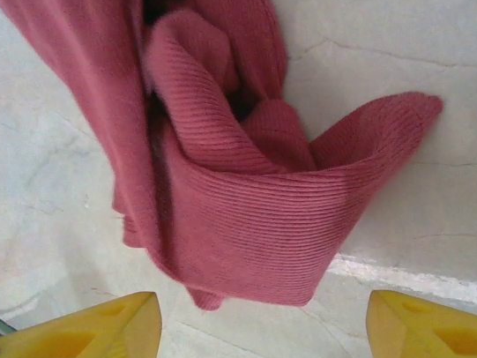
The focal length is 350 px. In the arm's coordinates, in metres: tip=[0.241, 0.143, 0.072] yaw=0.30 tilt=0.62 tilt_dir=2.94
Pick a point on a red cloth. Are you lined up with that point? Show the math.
Red cloth: pixel (242, 209)
Where the gripper would land if it went straight down: (306, 270)
Error right in the picture ≈ -0.014 m
Error up in the picture ≈ 0.022 m
Picture right, in the arm's axes = (cos(yaw), sin(yaw)) = (cos(0.30), sin(0.30)) = (0.955, 0.296)
Picture up, in the arm's axes = (-sin(yaw), cos(yaw)) = (-0.296, 0.955)
Move = error right · picture right + error up · picture up = -0.014 · (0.955, 0.296) + 0.022 · (-0.296, 0.955) = (-0.020, 0.017) m
Goal = tip + move = (0.241, 0.143) + (-0.020, 0.017) = (0.221, 0.160) m
Length of the move = √((-0.020)² + 0.017²) = 0.026 m
Lined up (within 0.02 m)? 0.026 ≥ 0.02, so no
